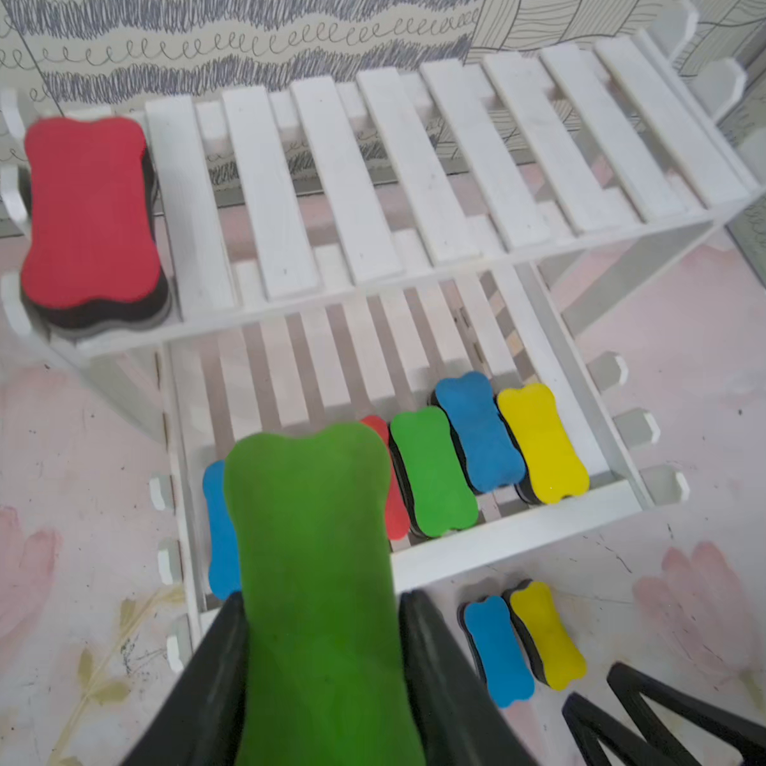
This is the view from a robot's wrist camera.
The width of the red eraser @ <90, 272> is 35 millimetres.
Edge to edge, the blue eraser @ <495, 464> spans 31 millimetres.
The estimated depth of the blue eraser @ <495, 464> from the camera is 264 millimetres.
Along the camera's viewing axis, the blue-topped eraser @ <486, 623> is 352 millimetres out.
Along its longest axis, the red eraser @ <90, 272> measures 69 millimetres.
